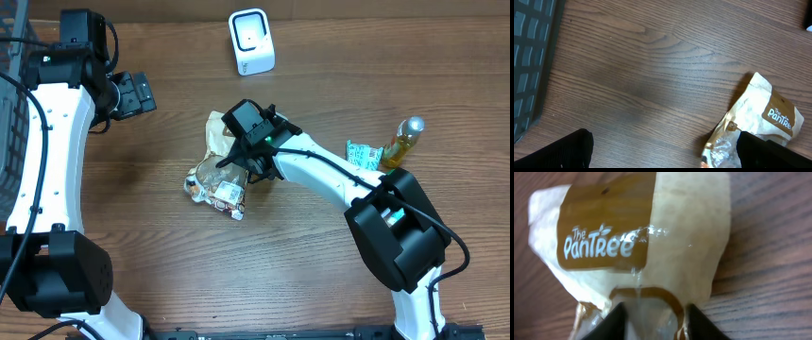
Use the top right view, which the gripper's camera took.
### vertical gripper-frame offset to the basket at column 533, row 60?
up 10 millimetres

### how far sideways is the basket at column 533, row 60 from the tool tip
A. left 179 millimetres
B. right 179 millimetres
A. left 179 millimetres

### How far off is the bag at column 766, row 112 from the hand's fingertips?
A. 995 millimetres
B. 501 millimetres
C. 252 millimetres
C. 252 millimetres

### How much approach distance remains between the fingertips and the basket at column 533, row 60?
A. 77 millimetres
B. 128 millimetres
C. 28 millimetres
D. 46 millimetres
B. 128 millimetres

